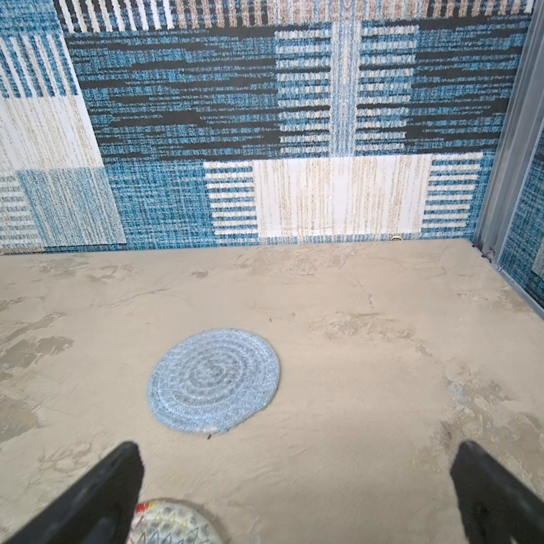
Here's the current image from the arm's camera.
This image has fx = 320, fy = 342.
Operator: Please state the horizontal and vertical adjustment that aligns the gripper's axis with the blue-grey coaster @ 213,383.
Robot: 68 mm to the left, then 103 mm down.
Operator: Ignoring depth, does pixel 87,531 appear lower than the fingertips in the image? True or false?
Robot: True.
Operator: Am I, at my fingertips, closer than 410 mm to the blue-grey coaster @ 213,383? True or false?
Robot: True.
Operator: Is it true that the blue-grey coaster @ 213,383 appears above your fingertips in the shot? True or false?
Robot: True.
